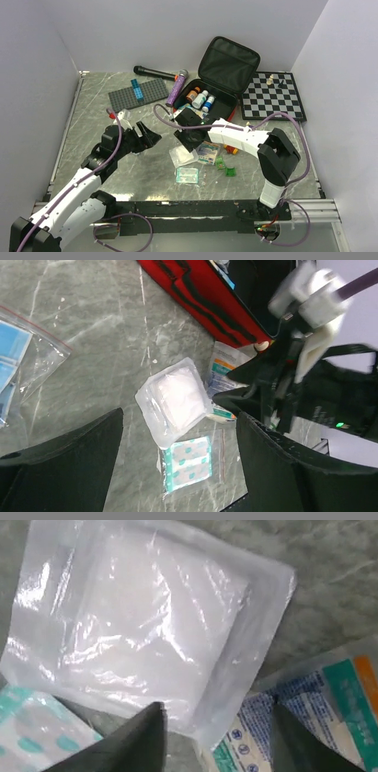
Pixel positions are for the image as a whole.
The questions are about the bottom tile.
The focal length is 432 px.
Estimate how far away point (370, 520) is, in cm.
18.4
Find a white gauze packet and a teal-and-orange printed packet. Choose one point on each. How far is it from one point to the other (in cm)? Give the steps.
White gauze packet: pixel (141, 623), depth ≈ 19.3 cm
Teal-and-orange printed packet: pixel (355, 716), depth ≈ 20.7 cm
Difference across the image ≈ 10.9 cm
Depth difference = 20.7 - 19.3 = 1.4 cm
Total distance = √(difference across the image² + depth difference²) = √(10.9² + 1.4²) = 11.0 cm
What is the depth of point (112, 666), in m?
0.20
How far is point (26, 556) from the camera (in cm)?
18.3
